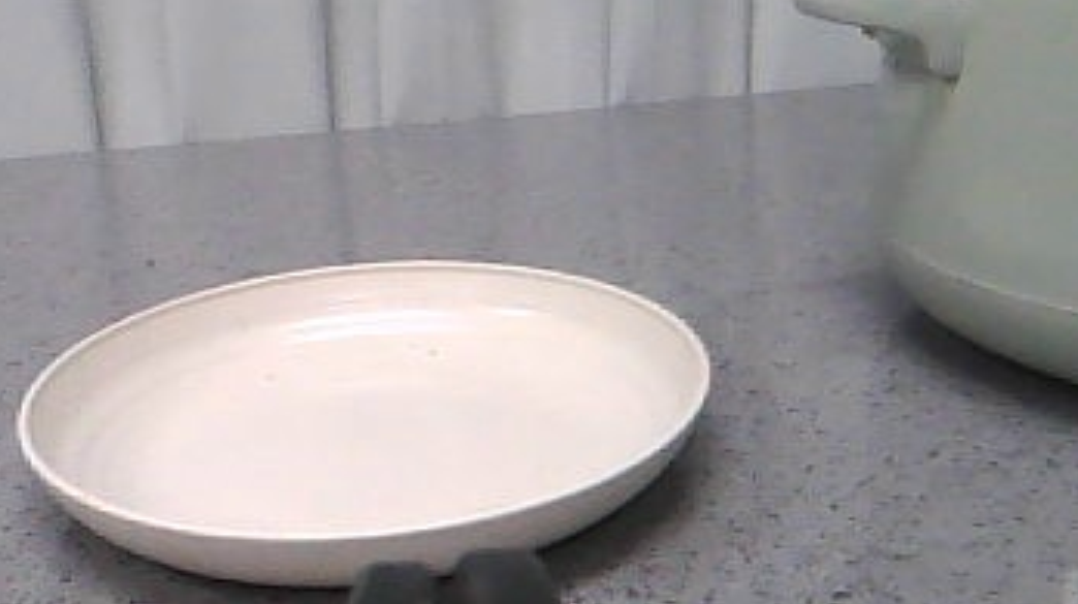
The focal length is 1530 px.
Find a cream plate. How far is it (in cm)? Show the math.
Pixel: (314, 425)
Endpoints: (28, 460), (708, 384)
Apparent size = sqrt((708 - 28)^2 + (460 - 384)^2) = 684 px
Physical size: about 18.5 cm
Distance from the camera = focal length * physical size / apparent size = 1530 * 18.5 / 684 = 41.4 cm
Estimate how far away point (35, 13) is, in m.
0.827
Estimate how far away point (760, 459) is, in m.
0.436
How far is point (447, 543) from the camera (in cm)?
35.5
